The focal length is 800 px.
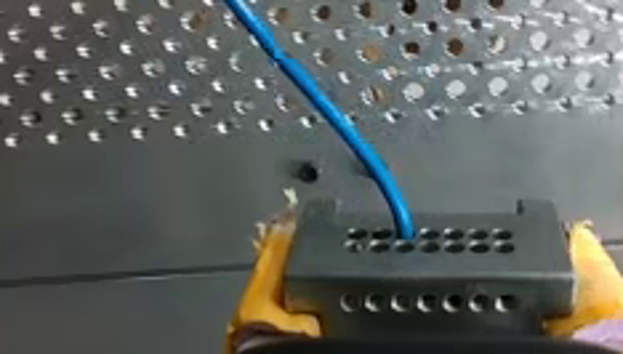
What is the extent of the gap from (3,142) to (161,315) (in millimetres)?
111

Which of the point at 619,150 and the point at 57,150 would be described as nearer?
the point at 619,150

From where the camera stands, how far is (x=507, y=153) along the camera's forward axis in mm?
369

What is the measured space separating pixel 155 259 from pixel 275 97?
0.100m

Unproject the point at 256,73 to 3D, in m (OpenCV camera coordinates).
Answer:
(-0.025, -0.048, 0.378)

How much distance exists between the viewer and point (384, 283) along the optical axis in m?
0.113

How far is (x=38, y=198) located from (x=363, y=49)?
0.171 metres

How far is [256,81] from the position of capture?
0.381 m

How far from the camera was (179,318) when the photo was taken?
16.10 inches

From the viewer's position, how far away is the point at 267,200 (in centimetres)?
39.0

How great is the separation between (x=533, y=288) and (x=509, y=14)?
10.55 inches

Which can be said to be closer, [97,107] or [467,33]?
[467,33]

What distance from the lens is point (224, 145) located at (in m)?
0.388

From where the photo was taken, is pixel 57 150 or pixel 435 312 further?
pixel 57 150

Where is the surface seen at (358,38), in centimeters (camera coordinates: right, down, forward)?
(2.1, -6.4, 36.8)

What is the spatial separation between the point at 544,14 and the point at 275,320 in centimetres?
27.9

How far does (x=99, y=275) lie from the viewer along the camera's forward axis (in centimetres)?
41.2

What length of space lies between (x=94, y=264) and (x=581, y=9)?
0.262 meters

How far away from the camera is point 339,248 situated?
4.73 inches

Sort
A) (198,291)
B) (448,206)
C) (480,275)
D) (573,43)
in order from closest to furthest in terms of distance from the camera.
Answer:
(480,275) < (573,43) < (448,206) < (198,291)

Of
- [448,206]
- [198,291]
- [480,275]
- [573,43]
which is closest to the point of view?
[480,275]

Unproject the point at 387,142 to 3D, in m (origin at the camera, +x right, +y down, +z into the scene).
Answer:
(0.036, -0.016, 0.376)

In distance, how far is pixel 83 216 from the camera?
0.405m
